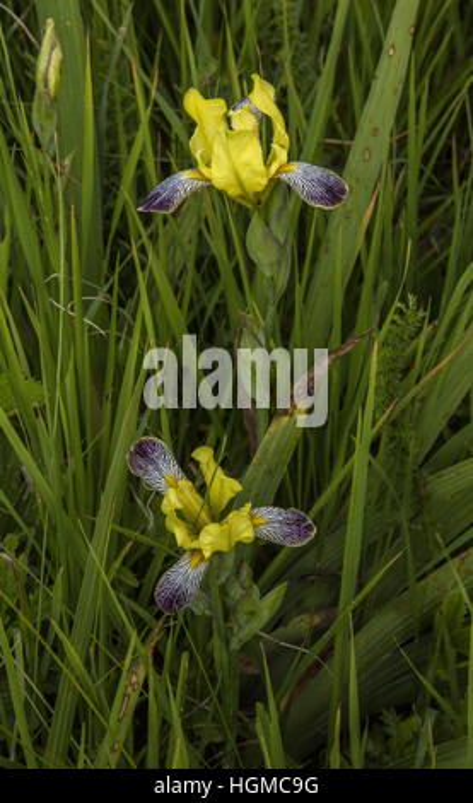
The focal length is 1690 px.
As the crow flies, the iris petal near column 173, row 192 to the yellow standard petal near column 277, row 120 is 40 millimeters.
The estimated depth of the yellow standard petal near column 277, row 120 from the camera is 541 millimeters.
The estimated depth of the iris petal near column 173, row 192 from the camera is 542 millimeters.
